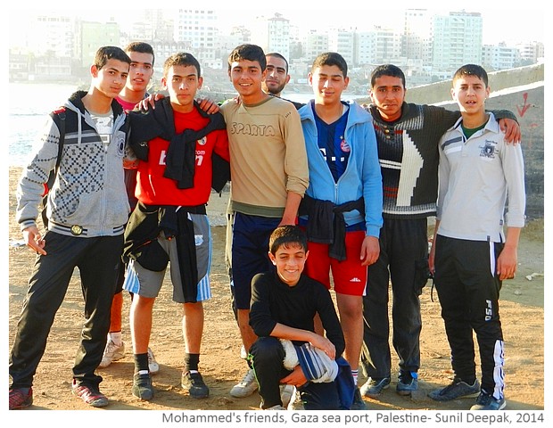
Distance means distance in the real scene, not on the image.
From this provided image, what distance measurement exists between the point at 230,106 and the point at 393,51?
119 ft

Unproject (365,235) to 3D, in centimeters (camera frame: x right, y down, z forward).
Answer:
(56, 14, 445)

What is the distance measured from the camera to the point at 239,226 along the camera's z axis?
4.48 meters

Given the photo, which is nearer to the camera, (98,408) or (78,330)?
(98,408)

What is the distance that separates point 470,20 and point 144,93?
99.4 feet

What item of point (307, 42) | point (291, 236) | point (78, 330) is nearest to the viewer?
point (291, 236)

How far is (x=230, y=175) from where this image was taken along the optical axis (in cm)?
463

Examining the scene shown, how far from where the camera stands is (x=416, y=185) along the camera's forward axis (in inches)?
181

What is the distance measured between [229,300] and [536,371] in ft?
10.1

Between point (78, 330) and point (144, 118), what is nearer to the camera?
point (144, 118)

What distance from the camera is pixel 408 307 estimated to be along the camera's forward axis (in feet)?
15.4

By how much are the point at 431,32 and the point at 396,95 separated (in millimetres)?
33670

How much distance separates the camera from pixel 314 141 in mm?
4426

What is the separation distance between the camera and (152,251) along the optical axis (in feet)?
14.9

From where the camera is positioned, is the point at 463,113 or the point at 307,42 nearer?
the point at 463,113

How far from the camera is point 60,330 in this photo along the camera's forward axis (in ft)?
19.7

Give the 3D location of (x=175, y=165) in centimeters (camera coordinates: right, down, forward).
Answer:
(-63, -30, 438)

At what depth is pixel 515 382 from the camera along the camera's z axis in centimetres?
498

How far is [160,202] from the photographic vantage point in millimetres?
4504

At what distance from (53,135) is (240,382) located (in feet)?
6.76

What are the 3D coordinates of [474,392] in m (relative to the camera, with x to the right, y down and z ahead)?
(1.31, 1.18, 4.67)

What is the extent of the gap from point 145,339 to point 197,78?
5.63 ft

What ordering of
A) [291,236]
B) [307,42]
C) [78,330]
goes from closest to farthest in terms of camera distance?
[291,236] → [78,330] → [307,42]
